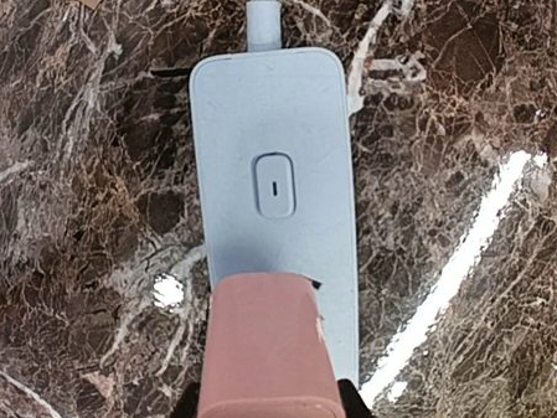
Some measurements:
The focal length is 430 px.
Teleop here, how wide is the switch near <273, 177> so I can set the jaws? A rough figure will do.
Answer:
About 1cm.
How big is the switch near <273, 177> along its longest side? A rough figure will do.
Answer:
About 2cm.
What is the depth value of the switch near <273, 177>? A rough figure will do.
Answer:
About 12cm.
